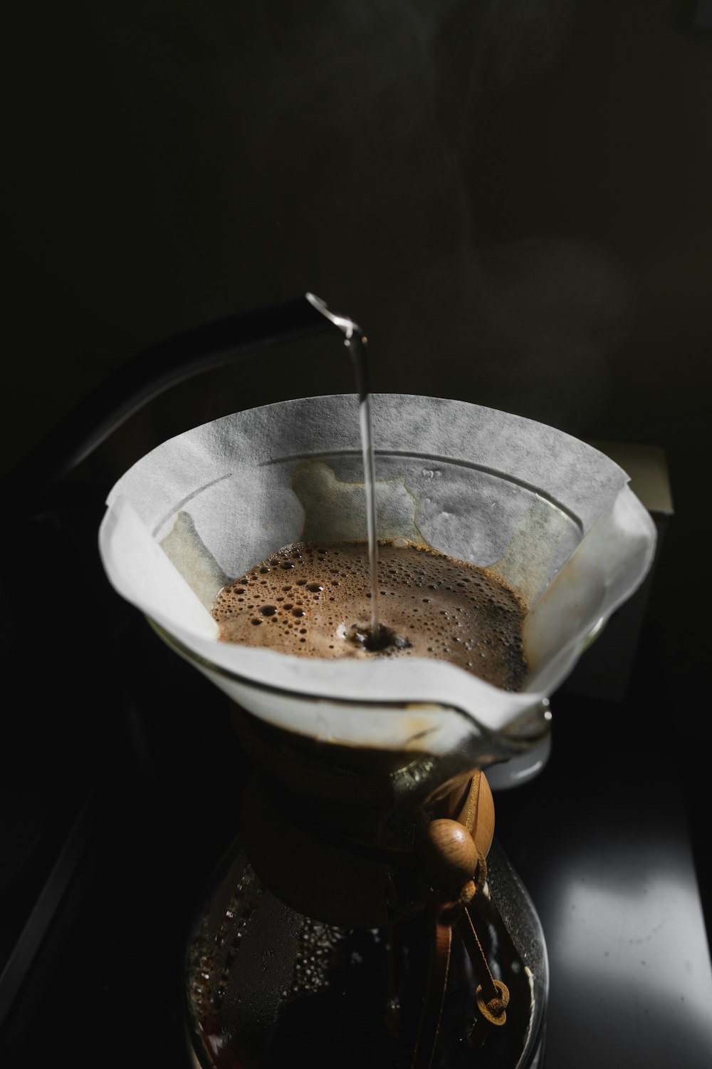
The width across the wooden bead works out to 2 cm.
